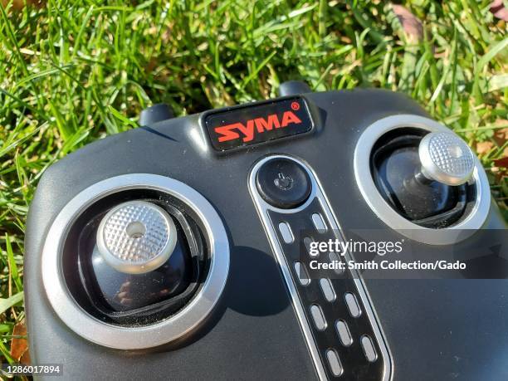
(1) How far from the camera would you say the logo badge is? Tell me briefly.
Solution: 23.7 cm from the camera.
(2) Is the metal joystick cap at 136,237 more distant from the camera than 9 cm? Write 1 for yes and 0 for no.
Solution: 1
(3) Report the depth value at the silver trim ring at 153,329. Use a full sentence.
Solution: The camera is 20.6 cm from the silver trim ring at 153,329.
